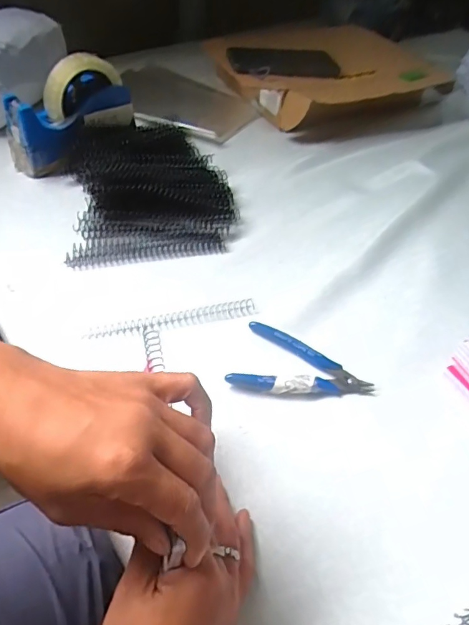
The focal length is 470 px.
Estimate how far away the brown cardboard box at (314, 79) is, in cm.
79.3
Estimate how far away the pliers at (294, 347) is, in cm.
41.2
